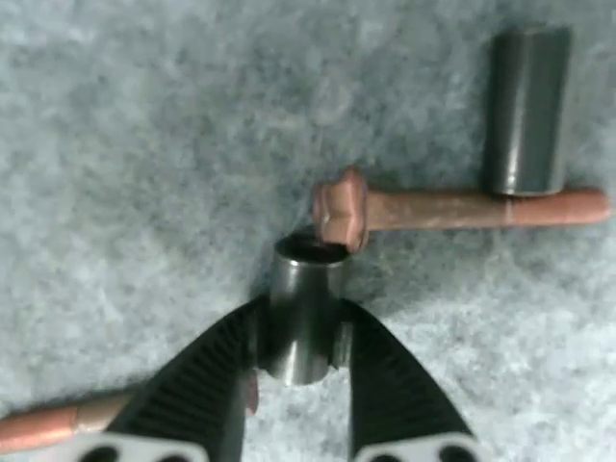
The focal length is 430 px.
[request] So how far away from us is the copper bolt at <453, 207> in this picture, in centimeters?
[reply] 11.8 centimeters
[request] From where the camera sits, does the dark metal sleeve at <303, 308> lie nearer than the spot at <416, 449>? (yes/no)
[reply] no
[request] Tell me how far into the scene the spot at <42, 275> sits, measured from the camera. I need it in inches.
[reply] 5.0 inches
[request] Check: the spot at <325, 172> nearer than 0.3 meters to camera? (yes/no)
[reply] yes
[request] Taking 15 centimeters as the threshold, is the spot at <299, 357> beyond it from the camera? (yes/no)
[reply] no
